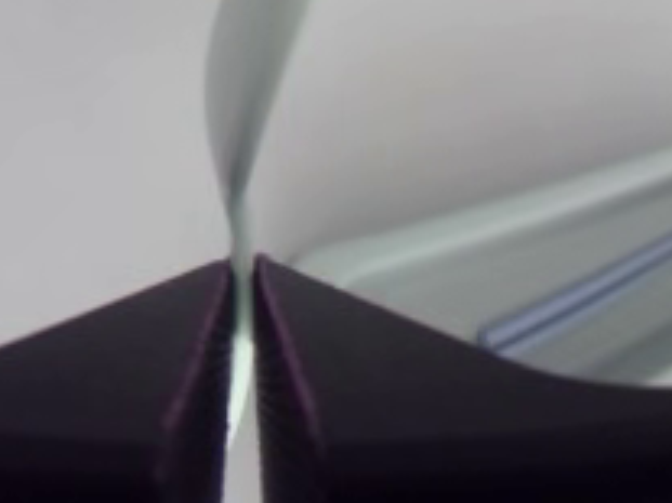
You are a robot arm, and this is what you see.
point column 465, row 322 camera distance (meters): 0.286
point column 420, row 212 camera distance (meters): 0.287
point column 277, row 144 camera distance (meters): 0.265
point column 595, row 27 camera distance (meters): 0.363
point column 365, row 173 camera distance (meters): 0.280
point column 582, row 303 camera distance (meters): 0.310
